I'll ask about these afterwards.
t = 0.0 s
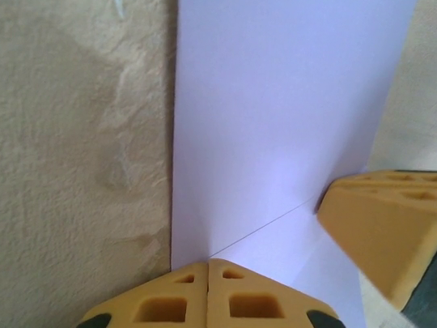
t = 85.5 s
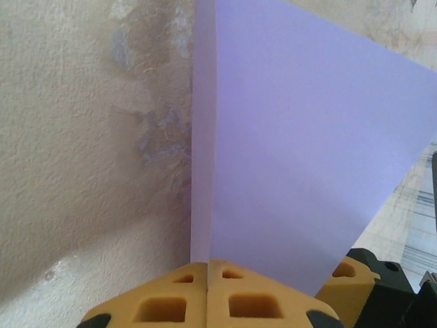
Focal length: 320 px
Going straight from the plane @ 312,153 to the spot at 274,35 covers 3.8 centimeters.
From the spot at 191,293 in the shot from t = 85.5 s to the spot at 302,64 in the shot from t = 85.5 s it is 7.1 centimeters.
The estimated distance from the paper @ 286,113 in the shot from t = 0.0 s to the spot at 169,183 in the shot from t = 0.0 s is 4.0 centimeters.
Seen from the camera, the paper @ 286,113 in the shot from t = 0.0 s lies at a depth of 8.9 centimeters.
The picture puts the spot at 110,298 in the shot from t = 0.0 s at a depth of 7.4 centimeters.
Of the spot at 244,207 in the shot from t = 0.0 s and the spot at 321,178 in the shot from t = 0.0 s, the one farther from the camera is the spot at 321,178 in the shot from t = 0.0 s.
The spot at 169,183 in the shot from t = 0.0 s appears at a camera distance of 7.2 centimeters.
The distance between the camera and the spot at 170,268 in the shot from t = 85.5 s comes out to 12.9 centimeters.
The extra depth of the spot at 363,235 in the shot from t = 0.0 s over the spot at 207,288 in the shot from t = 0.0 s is 3.4 centimeters.
